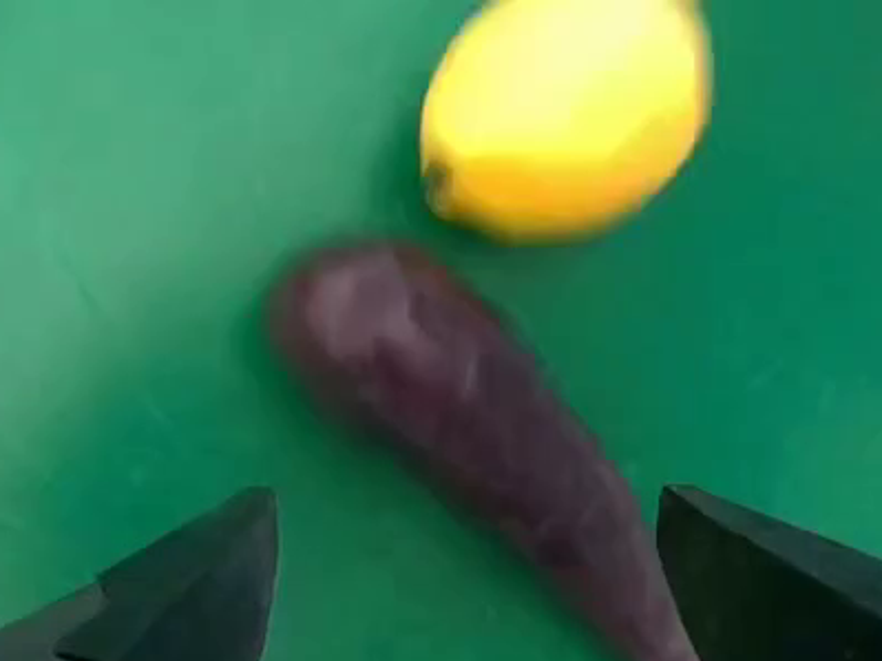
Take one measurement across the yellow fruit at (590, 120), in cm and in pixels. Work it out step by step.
Actual size ≈ 6.2 cm
Edges: (423, 120), (706, 120)
Size in the image = 706 - 423 = 283 px
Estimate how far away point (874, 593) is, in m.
0.071
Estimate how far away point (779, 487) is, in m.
0.222
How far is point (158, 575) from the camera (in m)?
0.075
